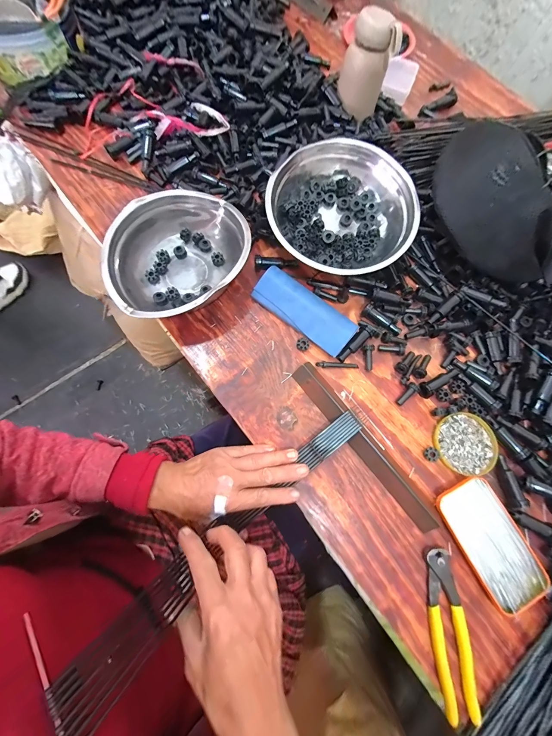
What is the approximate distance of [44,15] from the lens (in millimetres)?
565

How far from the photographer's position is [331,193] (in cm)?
49.3

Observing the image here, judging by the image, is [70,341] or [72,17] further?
[70,341]

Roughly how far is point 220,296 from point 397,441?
1.106 ft

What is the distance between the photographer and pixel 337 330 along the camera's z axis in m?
0.437

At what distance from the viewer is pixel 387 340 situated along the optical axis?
1.482 feet

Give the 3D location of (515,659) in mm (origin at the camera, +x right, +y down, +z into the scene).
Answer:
(280, 340, 349)

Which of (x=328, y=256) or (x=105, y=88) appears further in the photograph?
(x=105, y=88)

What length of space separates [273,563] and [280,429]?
0.923 ft

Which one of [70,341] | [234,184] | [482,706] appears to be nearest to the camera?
[482,706]

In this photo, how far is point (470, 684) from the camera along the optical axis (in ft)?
1.093

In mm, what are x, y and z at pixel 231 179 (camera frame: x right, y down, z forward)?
(-79, -330, 523)

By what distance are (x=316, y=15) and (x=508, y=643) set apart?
3.996ft

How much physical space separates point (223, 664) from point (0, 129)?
0.906 meters

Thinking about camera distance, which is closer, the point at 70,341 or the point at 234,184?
the point at 234,184

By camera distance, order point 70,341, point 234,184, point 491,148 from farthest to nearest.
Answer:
1. point 70,341
2. point 234,184
3. point 491,148

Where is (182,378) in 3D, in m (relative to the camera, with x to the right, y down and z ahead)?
(-0.370, 0.042, 1.182)

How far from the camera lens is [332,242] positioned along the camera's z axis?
1.531 feet

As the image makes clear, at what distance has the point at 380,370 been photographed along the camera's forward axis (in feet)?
1.479

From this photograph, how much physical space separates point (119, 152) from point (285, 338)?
45.1 cm

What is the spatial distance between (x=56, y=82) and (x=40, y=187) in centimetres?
20.5

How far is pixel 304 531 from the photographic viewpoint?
3.357 ft

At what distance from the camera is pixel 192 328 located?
45.2cm
